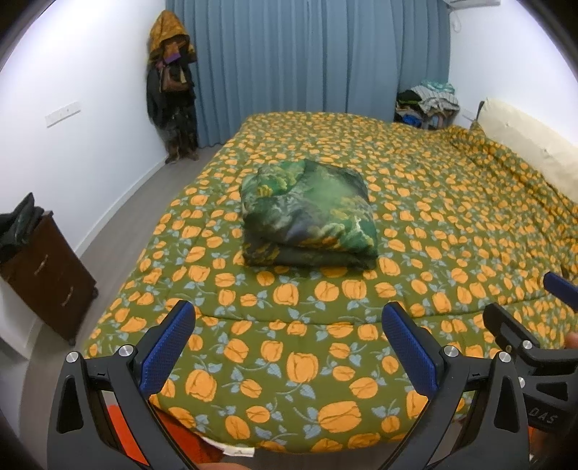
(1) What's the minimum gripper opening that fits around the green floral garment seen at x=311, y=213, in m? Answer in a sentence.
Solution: The green floral garment seen at x=311, y=213 is approximately 0.231m in width.
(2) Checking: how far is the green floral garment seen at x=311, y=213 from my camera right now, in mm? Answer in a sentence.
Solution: Along the camera's viewing axis, the green floral garment seen at x=311, y=213 is 346mm out.
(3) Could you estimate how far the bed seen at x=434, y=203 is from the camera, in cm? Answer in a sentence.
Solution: In this image, the depth of the bed seen at x=434, y=203 is roughly 57.6cm.
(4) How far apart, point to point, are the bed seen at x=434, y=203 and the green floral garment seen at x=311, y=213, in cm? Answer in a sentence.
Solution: A straight line from the bed seen at x=434, y=203 to the green floral garment seen at x=311, y=213 would be 47.9cm long.
